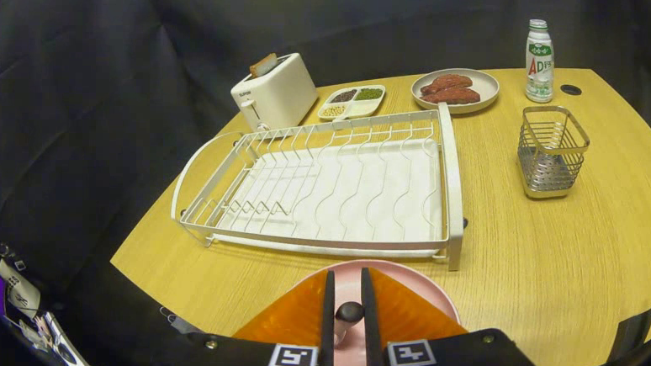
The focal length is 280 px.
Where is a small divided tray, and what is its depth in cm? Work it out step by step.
Position in the image: (352, 101)
Endpoints: (320, 107), (384, 98)
Span in the image = √((384 − 320)² + (107 − 98)²) = 65 px
Real span ≈ 15.8 cm
Distance = focal length × real span ÷ span in the image = 280 × 15.8 ÷ 65 = 68.1 cm
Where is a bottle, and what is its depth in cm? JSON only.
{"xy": [540, 61], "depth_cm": 38.9}
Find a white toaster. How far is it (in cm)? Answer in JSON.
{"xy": [274, 91], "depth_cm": 55.7}
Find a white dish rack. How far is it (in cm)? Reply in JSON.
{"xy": [449, 186], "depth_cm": 22.0}
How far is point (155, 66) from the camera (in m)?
0.797
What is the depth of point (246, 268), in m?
0.335
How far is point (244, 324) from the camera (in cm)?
25.8
